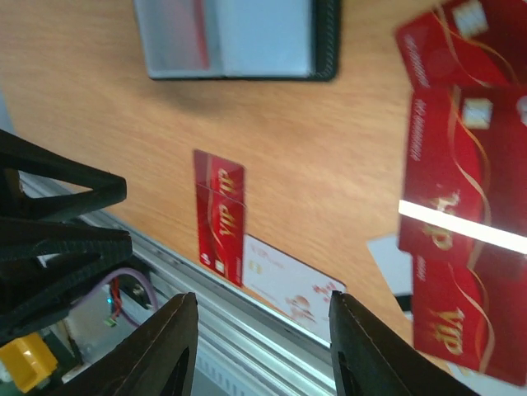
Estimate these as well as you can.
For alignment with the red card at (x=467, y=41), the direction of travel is right.
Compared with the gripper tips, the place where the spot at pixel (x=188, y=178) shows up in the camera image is higher.
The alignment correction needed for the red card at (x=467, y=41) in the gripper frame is 8 cm to the right and 7 cm up.
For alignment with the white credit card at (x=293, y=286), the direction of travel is right.
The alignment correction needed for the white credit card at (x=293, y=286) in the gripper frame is 2 cm to the right and 9 cm down.
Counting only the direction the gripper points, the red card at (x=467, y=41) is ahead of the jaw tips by 7 cm.
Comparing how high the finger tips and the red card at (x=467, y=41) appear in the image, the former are lower.
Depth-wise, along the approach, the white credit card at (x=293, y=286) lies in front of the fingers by 12 cm.
